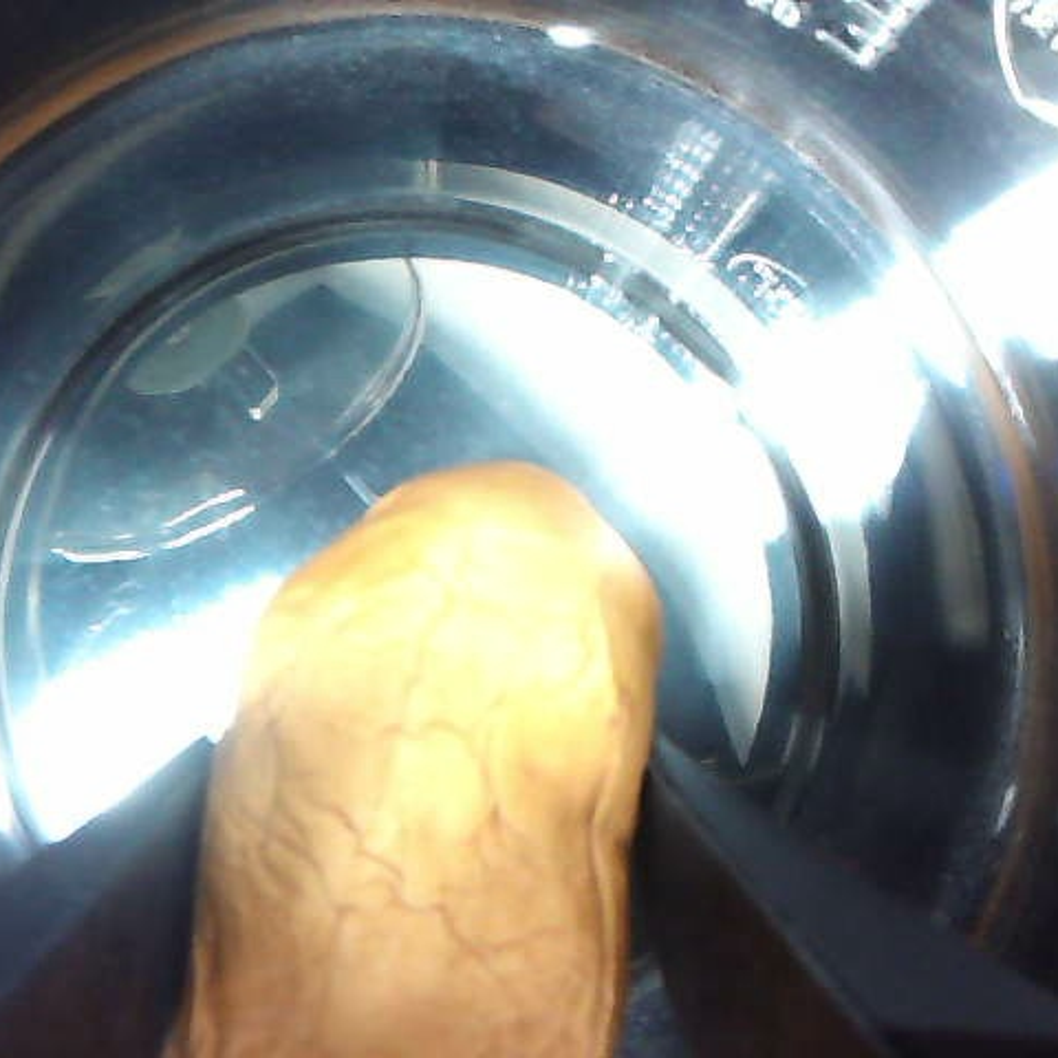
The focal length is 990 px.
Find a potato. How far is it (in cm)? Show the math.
Position in the image: (433, 759)
Edges: (220, 746), (639, 791)
Apparent span = sqrt((639 - 220)^2 + (791 - 746)^2) = 421 px
Actual span: about 4.3 cm
Distance from the camera = focal length * actual span / apparent span = 990 * 4.3 / 421 = 10.1 cm
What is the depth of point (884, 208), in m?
0.132
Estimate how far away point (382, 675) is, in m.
0.095
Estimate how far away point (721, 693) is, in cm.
16.4
